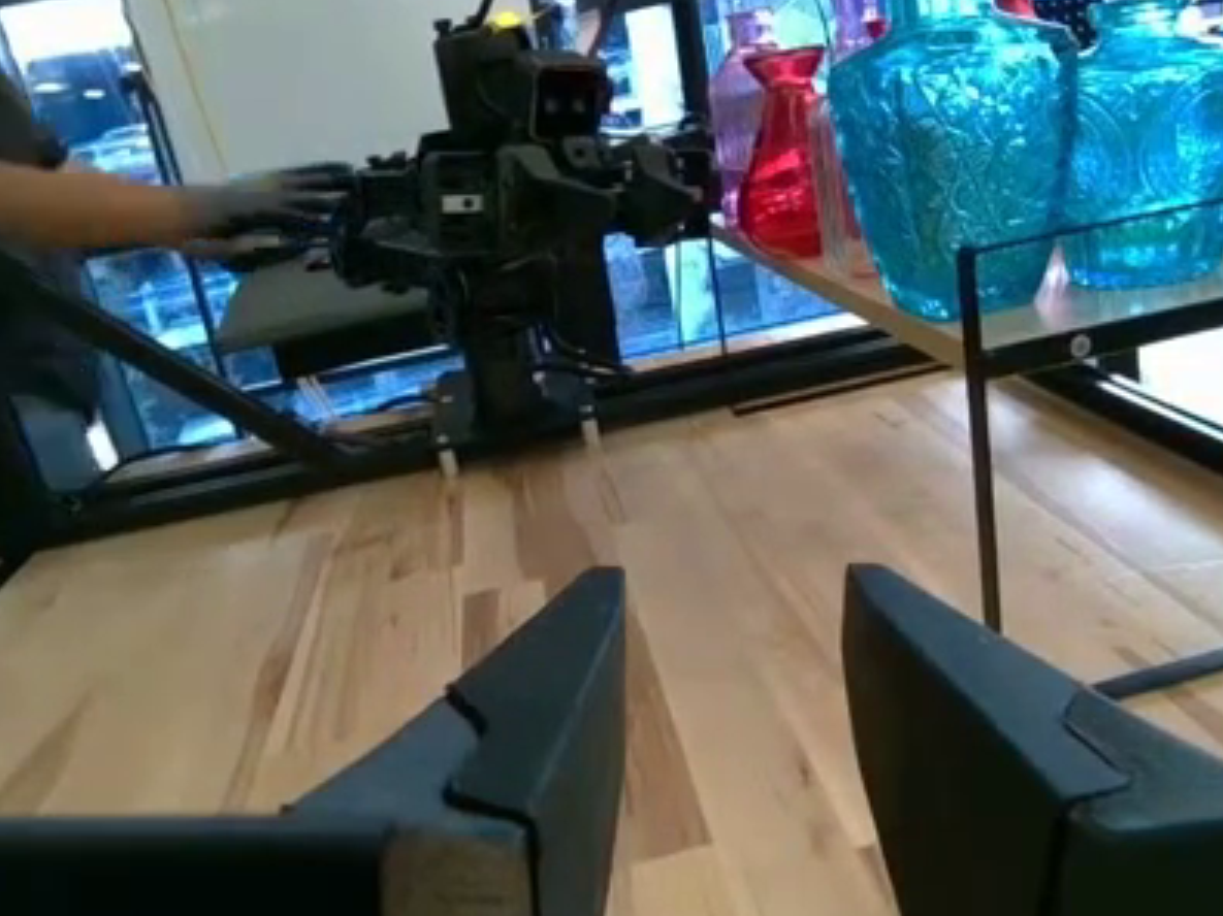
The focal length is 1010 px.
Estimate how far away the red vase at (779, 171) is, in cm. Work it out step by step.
True span ~ 10.1 cm
Edges: (778, 252), (781, 50)
Span in pixels = sqrt((781 - 778)**2 + (252 - 50)**2) = 202 px
Depth = focal length * true span / span in pixels = 1010 * 10.1 / 202 = 50.5 cm
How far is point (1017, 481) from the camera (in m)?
0.57
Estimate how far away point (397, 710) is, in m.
0.46
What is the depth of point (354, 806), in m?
0.06
